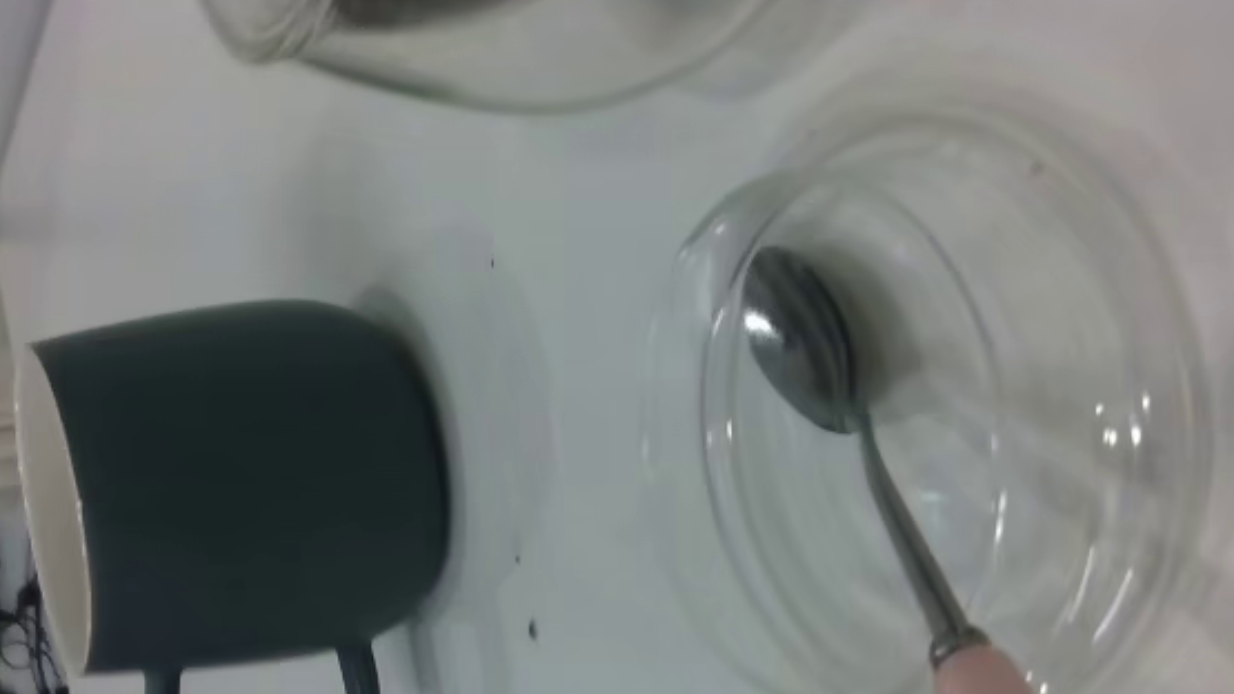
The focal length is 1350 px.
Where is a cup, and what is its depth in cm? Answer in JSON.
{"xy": [236, 463], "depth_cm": 30.5}
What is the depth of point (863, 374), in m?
0.204
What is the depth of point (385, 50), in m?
0.330
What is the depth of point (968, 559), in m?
0.193
